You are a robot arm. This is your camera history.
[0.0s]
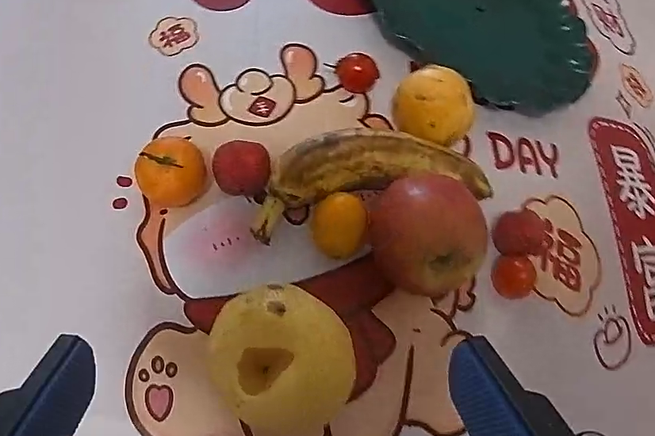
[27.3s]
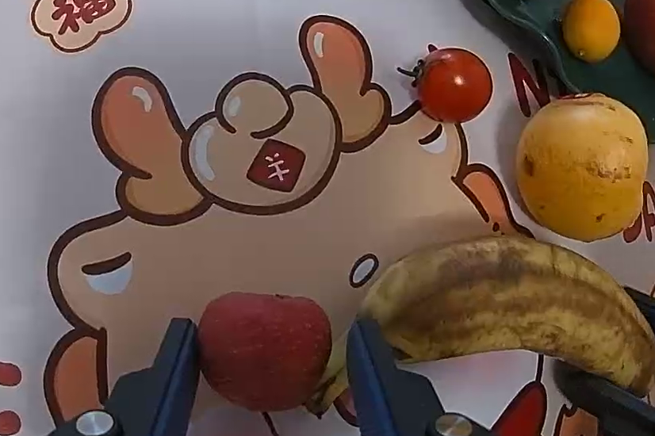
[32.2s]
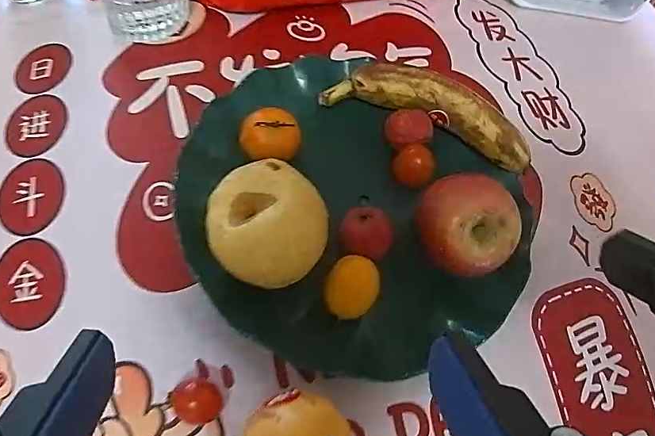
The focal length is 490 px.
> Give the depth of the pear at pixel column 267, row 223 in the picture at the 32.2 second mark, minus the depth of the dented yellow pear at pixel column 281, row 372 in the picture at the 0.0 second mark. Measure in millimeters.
51
